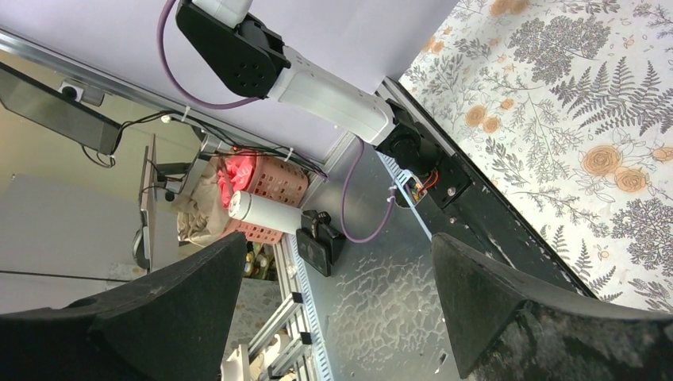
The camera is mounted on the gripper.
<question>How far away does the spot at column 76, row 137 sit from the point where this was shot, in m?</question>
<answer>about 0.708 meters</answer>
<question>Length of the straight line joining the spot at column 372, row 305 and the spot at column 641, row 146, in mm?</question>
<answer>about 471 millimeters</answer>
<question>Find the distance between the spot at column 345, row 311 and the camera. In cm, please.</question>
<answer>about 70.9 centimeters</answer>
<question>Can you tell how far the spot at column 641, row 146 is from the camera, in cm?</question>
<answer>about 39.3 centimeters</answer>
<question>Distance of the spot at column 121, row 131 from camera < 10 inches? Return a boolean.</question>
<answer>false</answer>
